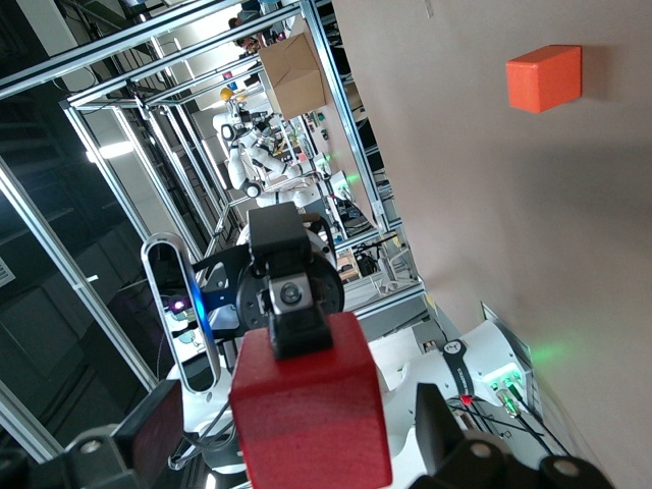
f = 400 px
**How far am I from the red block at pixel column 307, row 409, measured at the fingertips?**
3.4 centimeters.

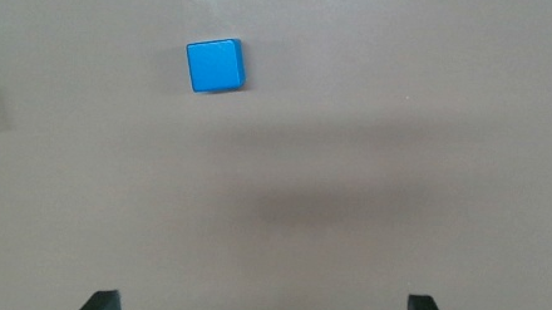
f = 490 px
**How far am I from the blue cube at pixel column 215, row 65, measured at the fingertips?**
36.5 centimeters.

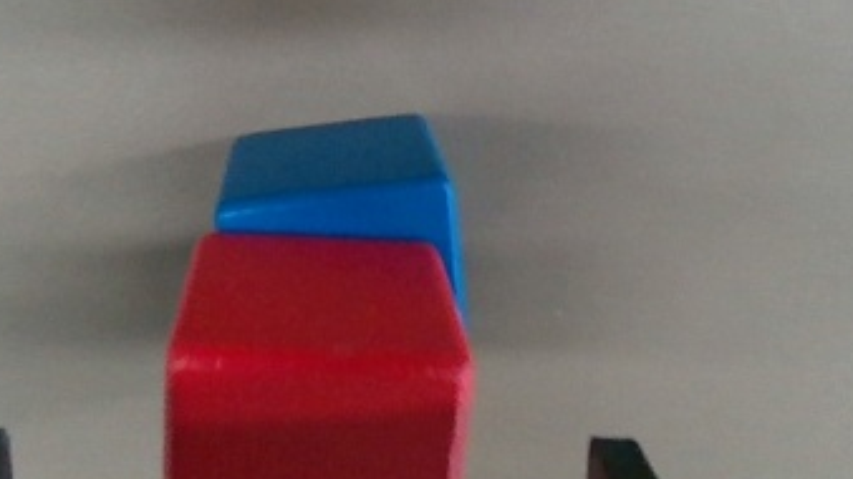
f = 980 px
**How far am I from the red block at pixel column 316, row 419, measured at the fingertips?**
1.4 centimeters.

